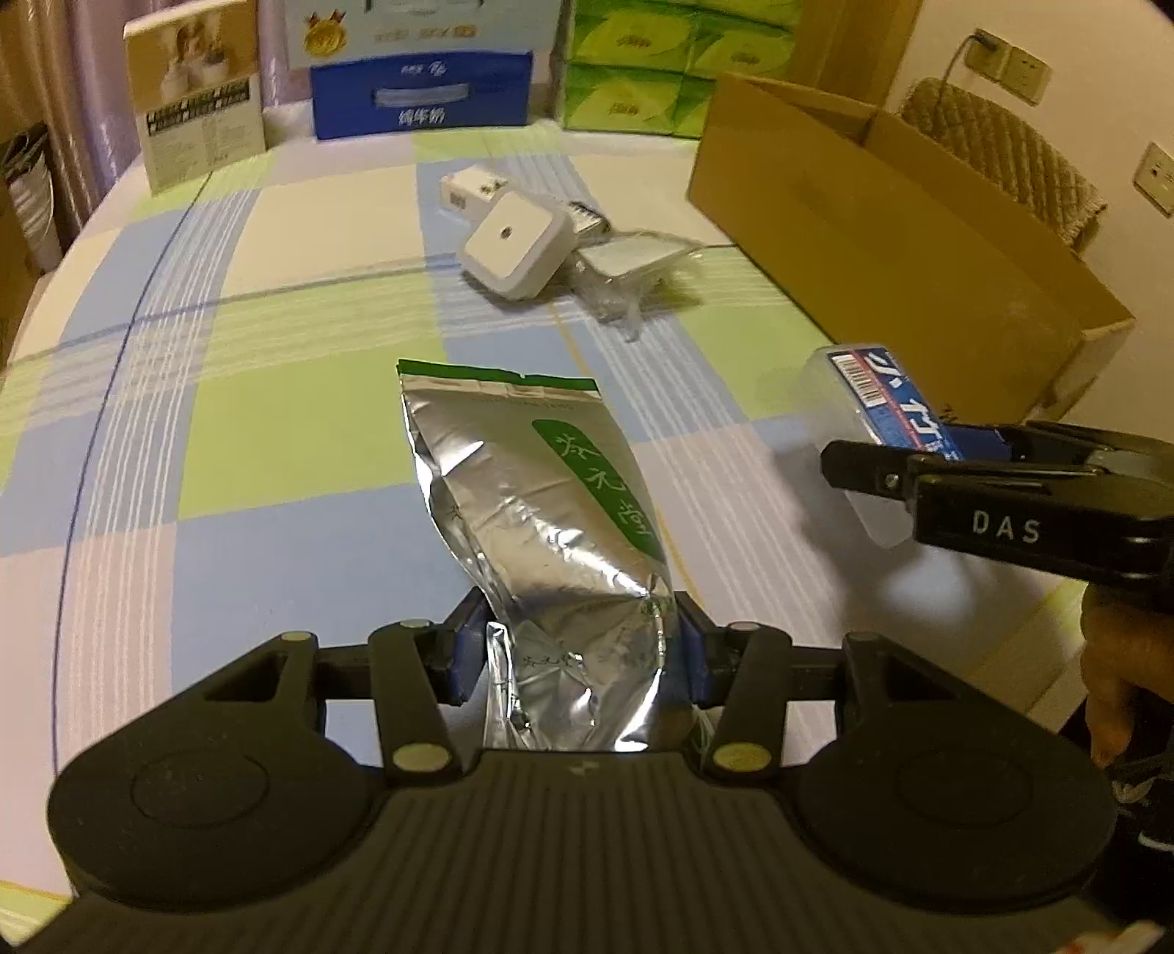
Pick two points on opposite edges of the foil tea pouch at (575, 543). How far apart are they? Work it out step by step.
Actual span ≈ 4.9 cm
Opposite edges: (468, 571), (655, 524)
Span in the image = sqrt((655 - 468)^2 + (571 - 524)^2) = 193 px
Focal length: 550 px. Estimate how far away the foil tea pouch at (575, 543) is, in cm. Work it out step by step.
Depth = focal length * actual span / span in the image = 550 * 4.9 / 193 = 14.0 cm
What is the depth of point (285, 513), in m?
0.21
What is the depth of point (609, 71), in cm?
46.1
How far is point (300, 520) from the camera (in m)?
0.21
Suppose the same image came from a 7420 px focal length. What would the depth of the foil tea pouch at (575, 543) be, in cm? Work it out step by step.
Depth = focal length * actual span / span in the image = 7420 * 4.9 / 193 = 188.4 cm
